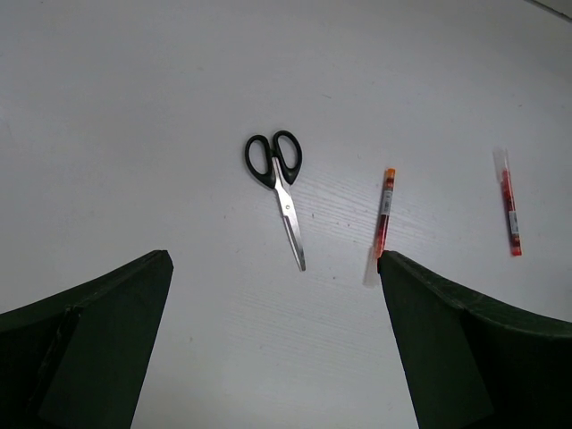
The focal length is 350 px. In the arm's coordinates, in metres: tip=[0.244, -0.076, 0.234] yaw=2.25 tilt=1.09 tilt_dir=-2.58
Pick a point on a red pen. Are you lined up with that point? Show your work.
Red pen: at (501, 155)
Going straight down, the gripper lands at: (235, 275)
Error right in the image ≈ 0.349 m
Error up in the image ≈ 0.157 m
Image right, in the arm's axes = (cos(yaw), sin(yaw)) = (cos(2.25), sin(2.25)) = (-0.628, 0.778)
Image up, in the arm's axes = (-sin(yaw), cos(yaw)) = (-0.778, -0.628)
Move = error right × image right + error up × image up = 0.349 × (-0.628, 0.778) + 0.157 × (-0.778, -0.628) = (-0.341, 0.173) m
Target = tip + move = (0.244, -0.076) + (-0.341, 0.173) = (-0.097, 0.097) m
Distance to move = √((-0.341)² + 0.173²) = 0.382 m
Lined up (within 0.02 m)? 0.382 ≥ 0.02, so no
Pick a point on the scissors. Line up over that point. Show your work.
Scissors: at (279, 176)
Going straight down, the gripper lands at: (235, 275)
Error right in the image ≈ 0.045 m
Error up in the image ≈ 0.107 m
Image right, in the arm's axes = (cos(yaw), sin(yaw)) = (cos(2.25), sin(2.25)) = (-0.628, 0.778)
Image up, in the arm's axes = (-sin(yaw), cos(yaw)) = (-0.778, -0.628)
Move = error right × image right + error up × image up = 0.045 × (-0.628, 0.778) + 0.107 × (-0.778, -0.628) = (-0.112, -0.032) m
Target = tip + move = (0.244, -0.076) + (-0.112, -0.032) = (0.132, -0.108) m
Distance to move = √((-0.112)² + (-0.032)²) = 0.116 m
Already lined up (within 0.02 m)? 0.116 ≥ 0.02, so no
